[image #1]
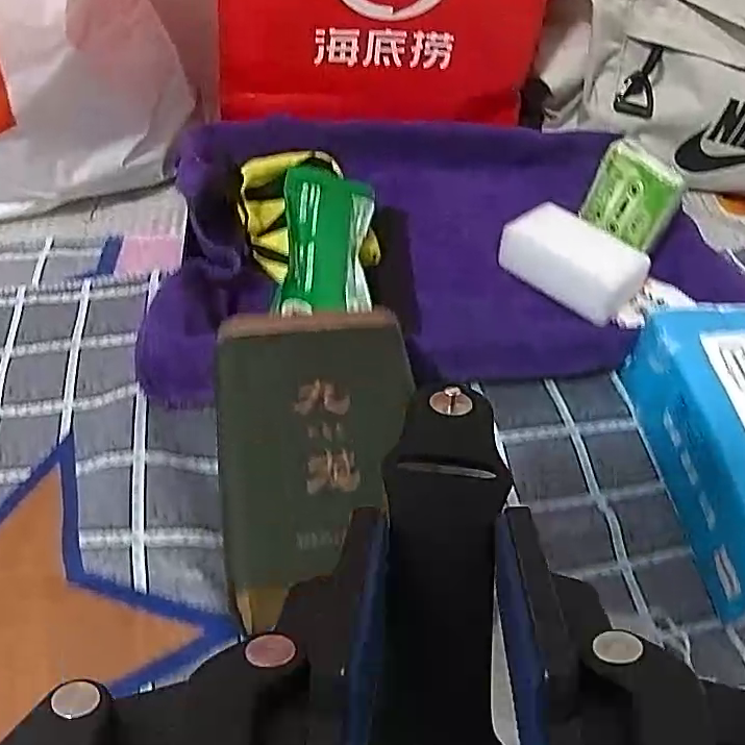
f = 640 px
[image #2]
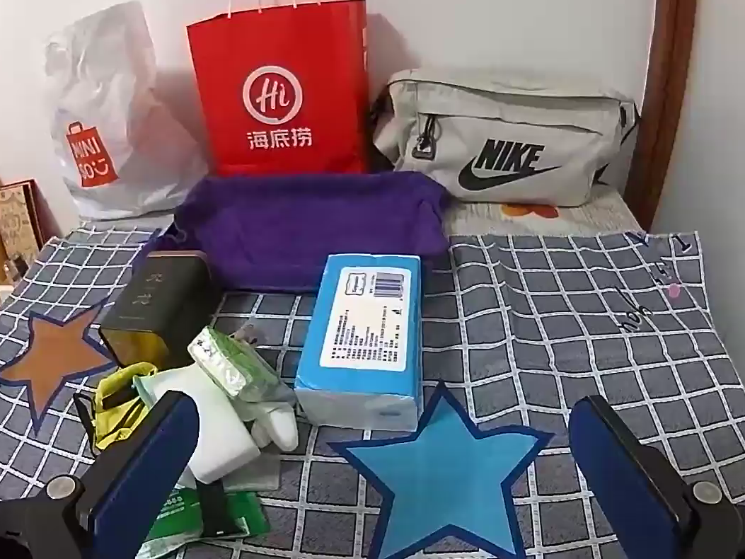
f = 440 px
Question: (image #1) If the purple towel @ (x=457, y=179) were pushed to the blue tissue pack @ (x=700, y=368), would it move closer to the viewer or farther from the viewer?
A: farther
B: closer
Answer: B

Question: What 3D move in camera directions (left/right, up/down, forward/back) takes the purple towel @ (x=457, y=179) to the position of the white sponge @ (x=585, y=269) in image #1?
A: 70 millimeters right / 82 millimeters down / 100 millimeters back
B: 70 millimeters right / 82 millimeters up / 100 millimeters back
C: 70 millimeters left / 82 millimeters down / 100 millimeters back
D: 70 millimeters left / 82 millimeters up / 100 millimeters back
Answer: A

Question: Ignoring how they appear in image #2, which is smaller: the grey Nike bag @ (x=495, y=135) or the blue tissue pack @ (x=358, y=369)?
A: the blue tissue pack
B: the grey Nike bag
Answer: A

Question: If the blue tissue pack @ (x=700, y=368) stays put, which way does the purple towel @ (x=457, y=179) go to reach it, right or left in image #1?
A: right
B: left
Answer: A

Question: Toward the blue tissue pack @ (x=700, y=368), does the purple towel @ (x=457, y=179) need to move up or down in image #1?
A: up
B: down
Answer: B

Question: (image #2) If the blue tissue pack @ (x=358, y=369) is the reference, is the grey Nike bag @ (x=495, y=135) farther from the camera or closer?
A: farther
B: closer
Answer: A

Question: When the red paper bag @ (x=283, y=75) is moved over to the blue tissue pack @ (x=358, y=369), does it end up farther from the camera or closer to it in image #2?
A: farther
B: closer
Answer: B

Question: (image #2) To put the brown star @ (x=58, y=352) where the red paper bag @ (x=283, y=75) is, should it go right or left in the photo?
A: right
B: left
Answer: A

